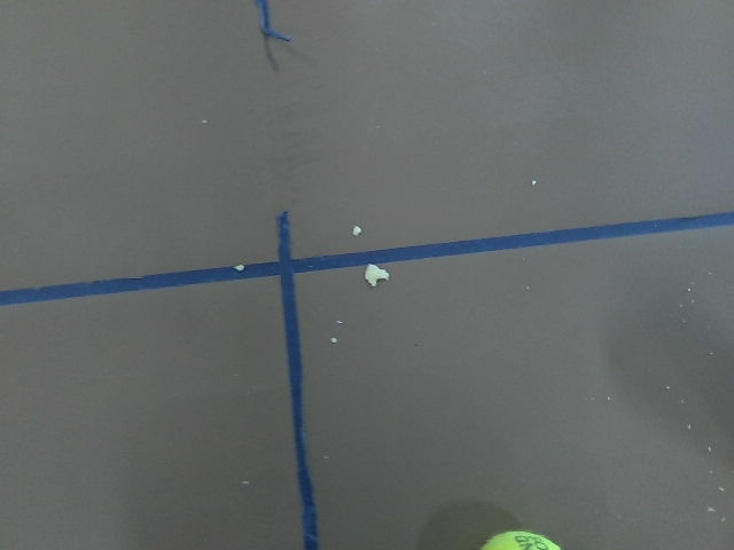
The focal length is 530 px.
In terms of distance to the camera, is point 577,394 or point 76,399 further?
point 577,394

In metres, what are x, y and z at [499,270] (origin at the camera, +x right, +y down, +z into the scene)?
(0.095, -0.005, 0.383)

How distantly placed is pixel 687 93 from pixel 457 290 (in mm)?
240

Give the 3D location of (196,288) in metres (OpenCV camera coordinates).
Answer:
(-0.117, 0.008, 0.367)

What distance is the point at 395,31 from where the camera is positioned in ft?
1.309

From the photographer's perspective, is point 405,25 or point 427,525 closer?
point 427,525

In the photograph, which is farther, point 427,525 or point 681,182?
point 681,182

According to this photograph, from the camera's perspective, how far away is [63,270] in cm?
36.2

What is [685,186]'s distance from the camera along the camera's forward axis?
401 mm

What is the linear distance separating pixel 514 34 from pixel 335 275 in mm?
229

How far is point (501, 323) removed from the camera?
379 millimetres

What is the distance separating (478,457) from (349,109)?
0.264 meters

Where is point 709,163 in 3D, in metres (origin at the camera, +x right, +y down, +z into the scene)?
(0.261, -0.087, 0.404)

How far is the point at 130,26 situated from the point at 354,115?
17.5 centimetres

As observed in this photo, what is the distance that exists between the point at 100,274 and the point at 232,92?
0.158m

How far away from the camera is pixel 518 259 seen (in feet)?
1.263

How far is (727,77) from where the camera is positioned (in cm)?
41.4

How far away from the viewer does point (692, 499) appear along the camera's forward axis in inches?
14.65

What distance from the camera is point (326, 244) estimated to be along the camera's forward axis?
37.6 cm

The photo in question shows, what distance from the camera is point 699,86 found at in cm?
41.2

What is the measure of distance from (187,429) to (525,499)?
234 millimetres
